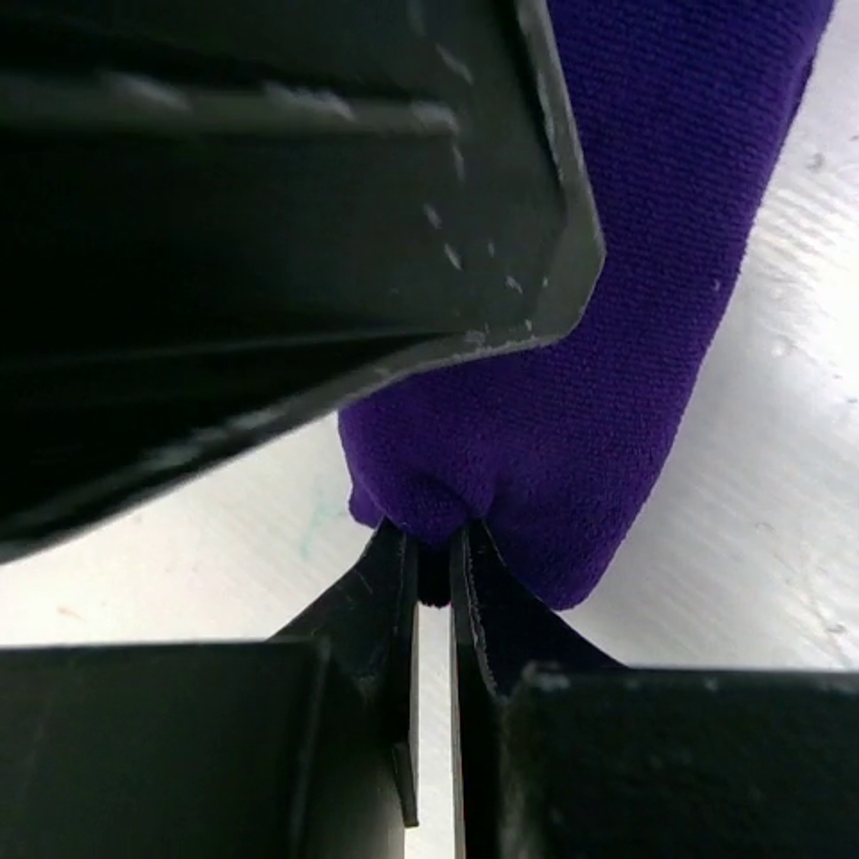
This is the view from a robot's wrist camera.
Find the left/right offset of the deep purple towel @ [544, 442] relative to the tips of the gripper. Answer in centimeters. Reply in plain English. Lining my fingers up with the deep purple towel takes a sideways move of 2.0cm to the right.
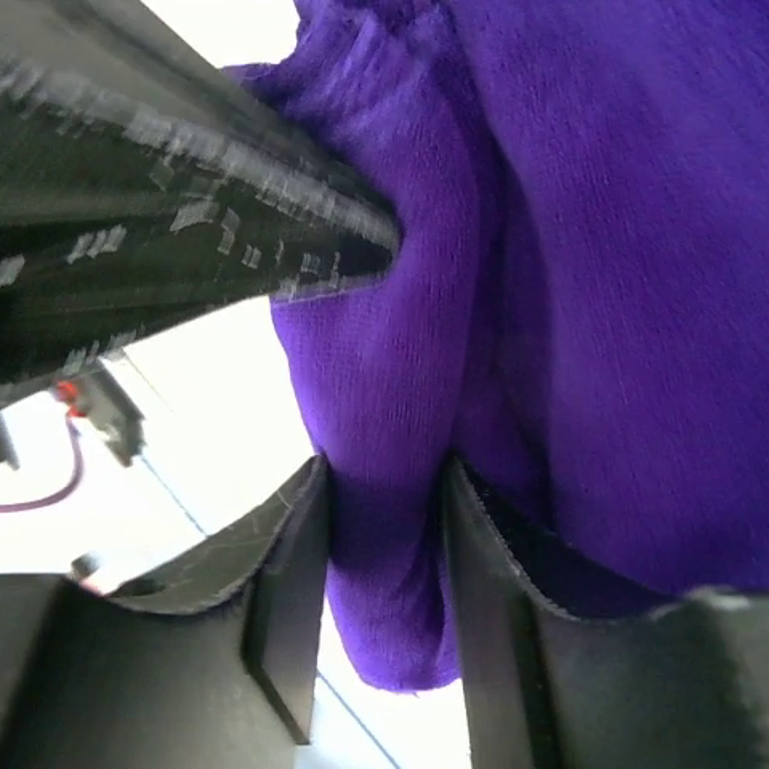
Find the left/right offset of the deep purple towel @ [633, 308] relative to the tips of the gripper. Answer in centimeters. Reply in plain English. Lining my fingers up with the deep purple towel takes a sideways move of 4.4cm to the right.
